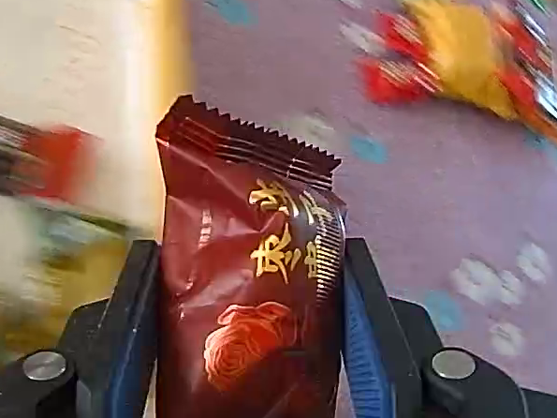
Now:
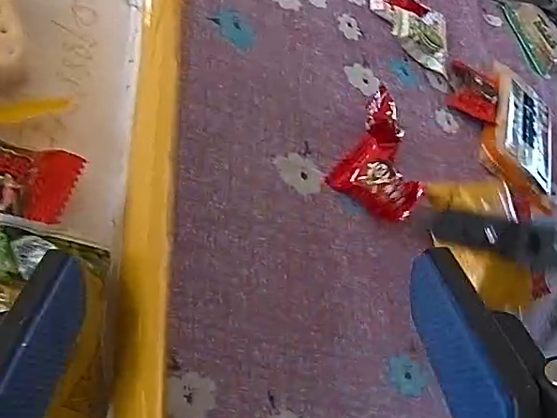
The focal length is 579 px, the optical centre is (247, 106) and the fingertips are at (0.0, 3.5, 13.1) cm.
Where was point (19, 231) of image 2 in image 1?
[53, 214]
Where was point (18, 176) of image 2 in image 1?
[45, 166]
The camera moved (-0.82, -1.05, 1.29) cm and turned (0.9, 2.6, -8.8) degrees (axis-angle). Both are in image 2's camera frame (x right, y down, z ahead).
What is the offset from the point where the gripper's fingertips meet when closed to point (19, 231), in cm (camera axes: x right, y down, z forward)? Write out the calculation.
Same point in image 1: (53, 214)
Lens distortion: too large to triangulate
Depth by eye ≈ 15.4 cm
Right of the camera ≈ -6.6 cm
Down from the camera ≈ 3.6 cm
From the fingertips = (right, down, depth) - fingertips = (-6.6, 3.6, 15.4) - (0.0, 3.5, 13.1) = (-6.6, 0.1, 2.3) cm
Between the fingers? no
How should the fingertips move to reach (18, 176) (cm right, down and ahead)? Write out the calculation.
Same point in image 1: (45, 166)
Lens distortion: too large to triangulate
Depth by eye ≈ 17.2 cm
Right of the camera ≈ -7.3 cm
Down from the camera ≈ 2.2 cm
From the fingertips = (right, down, depth) - fingertips = (-7.3, 2.2, 17.2) - (0.0, 3.5, 13.1) = (-7.3, -1.3, 4.1) cm
Between the fingers? no
